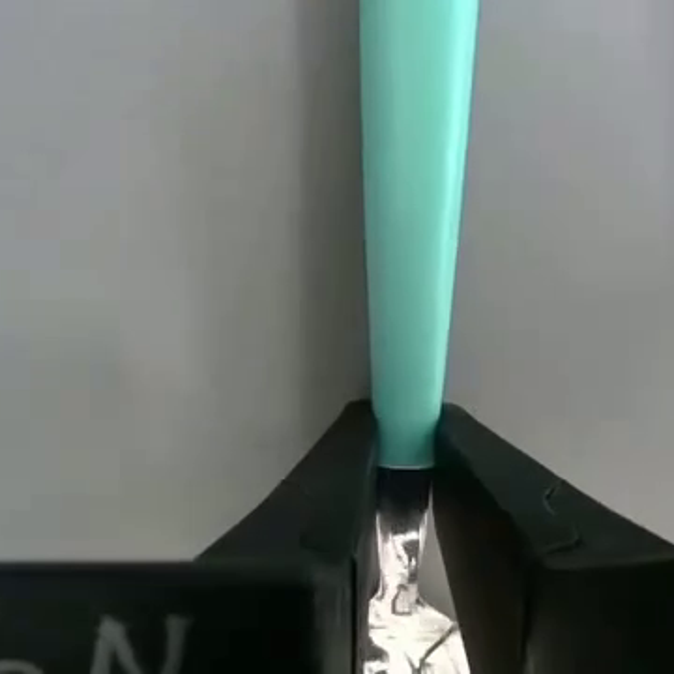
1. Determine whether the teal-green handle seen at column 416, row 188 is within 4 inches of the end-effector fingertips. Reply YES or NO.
YES
